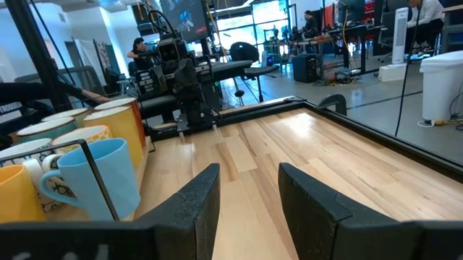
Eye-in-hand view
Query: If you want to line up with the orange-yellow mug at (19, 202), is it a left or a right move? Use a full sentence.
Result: For alignment with the orange-yellow mug at (19, 202), the direction of travel is left.
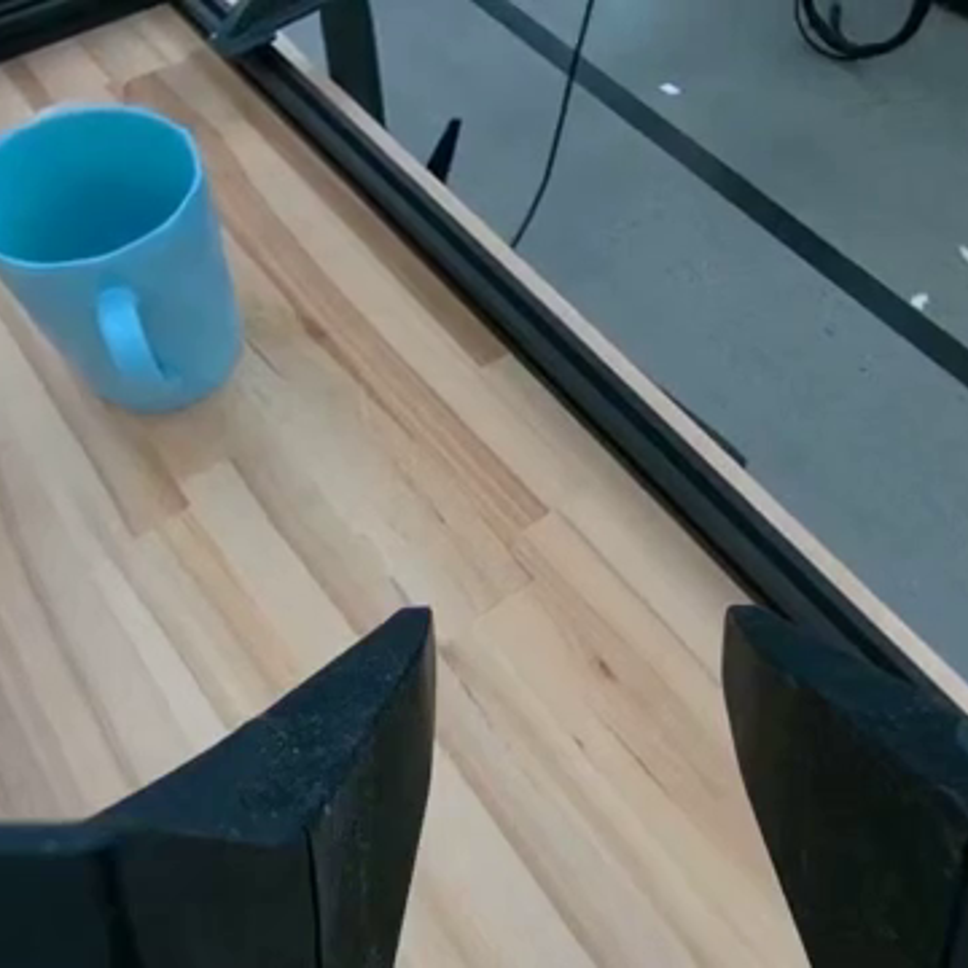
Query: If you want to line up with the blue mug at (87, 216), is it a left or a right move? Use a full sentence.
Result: For alignment with the blue mug at (87, 216), the direction of travel is left.
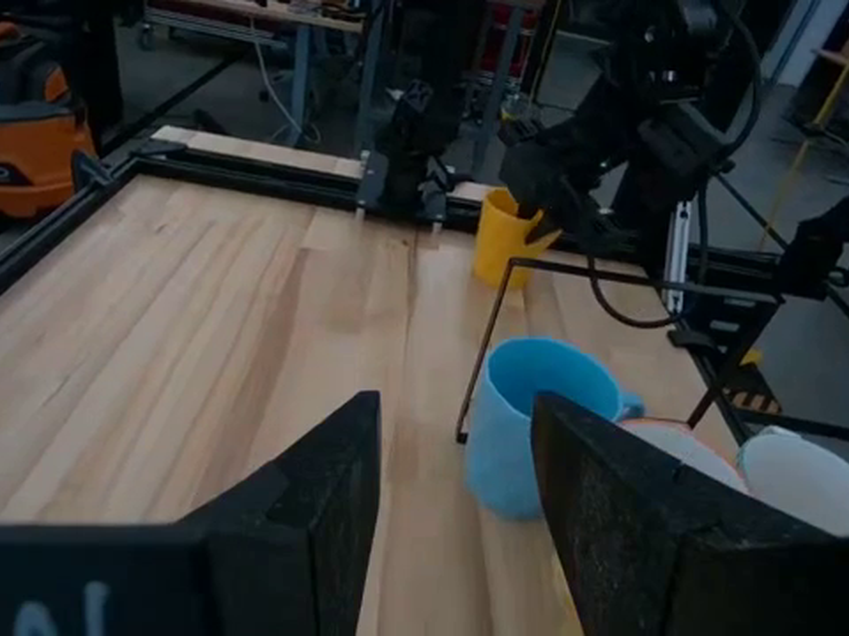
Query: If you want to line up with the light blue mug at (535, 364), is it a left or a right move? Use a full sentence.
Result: For alignment with the light blue mug at (535, 364), the direction of travel is right.
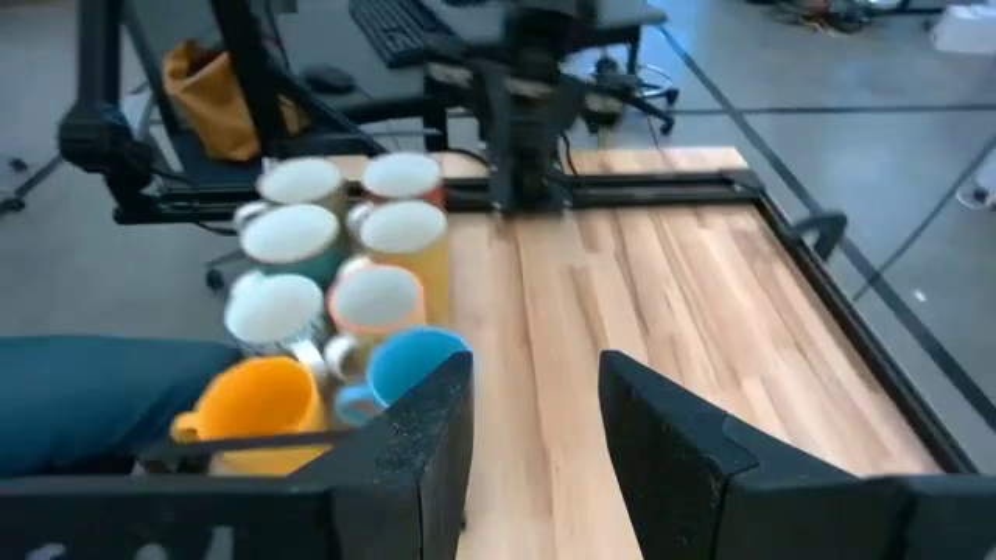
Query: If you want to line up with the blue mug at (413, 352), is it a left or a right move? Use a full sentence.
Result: For alignment with the blue mug at (413, 352), the direction of travel is left.
